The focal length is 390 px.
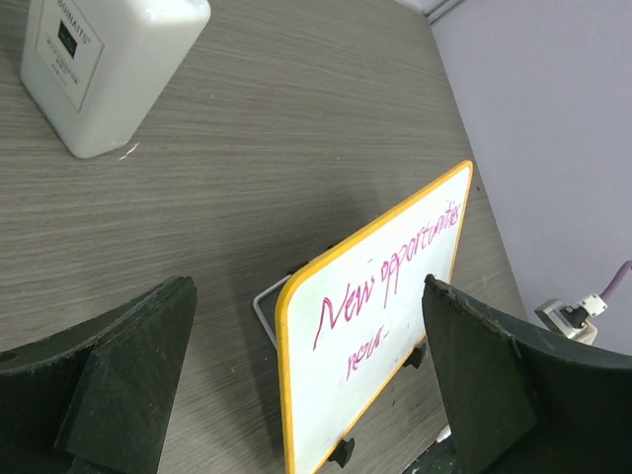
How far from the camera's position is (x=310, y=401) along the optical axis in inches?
10.87

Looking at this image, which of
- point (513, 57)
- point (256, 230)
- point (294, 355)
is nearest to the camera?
point (294, 355)

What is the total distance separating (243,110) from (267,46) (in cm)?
10.7

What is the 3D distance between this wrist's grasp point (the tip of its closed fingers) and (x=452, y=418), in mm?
66

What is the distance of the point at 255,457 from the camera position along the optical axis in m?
0.318

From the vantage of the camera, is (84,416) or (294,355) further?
(294,355)

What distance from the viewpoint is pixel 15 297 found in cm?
24.4

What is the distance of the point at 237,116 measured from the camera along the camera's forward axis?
0.403 m

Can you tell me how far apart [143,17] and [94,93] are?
73 millimetres

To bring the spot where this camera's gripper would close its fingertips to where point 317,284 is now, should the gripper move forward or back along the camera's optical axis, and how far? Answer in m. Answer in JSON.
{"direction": "forward", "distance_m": 0.084}

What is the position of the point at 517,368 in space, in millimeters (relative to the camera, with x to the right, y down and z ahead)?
(43, 28, 82)

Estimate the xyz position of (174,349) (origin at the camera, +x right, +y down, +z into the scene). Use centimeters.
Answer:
(-4.6, 3.5, 12.4)

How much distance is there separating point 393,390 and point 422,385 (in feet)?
0.185

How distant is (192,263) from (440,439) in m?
0.379

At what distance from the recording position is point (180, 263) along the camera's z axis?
321mm

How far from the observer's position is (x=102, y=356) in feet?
0.264

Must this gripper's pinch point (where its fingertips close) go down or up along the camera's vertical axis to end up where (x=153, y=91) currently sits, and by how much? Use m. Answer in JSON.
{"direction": "up", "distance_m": 0.113}

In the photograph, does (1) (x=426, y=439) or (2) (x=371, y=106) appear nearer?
(1) (x=426, y=439)

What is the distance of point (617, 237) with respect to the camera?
25.63 inches

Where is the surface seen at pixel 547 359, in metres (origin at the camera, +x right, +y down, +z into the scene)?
(0.044, 0.023, 0.074)

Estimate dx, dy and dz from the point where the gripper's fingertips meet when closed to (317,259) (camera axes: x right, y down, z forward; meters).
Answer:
(0.004, -0.006, 0.080)

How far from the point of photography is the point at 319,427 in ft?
0.998

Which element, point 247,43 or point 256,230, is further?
point 247,43

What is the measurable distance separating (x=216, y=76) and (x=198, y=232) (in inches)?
6.79

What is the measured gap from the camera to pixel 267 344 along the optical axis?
35.5 cm

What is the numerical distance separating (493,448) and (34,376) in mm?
98

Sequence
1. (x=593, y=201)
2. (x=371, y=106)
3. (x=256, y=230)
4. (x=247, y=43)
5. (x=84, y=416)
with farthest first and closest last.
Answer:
(x=593, y=201), (x=371, y=106), (x=247, y=43), (x=256, y=230), (x=84, y=416)
